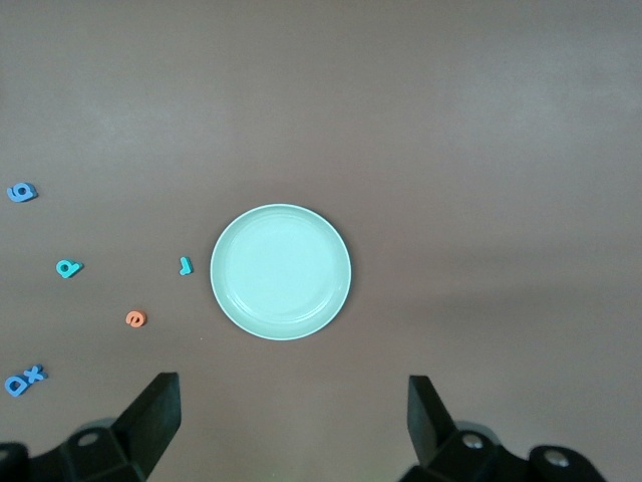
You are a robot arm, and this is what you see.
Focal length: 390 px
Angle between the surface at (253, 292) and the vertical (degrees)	88
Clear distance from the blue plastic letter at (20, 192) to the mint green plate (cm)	27
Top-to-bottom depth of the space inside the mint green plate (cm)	2
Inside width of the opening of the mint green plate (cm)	19
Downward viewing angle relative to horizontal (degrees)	80
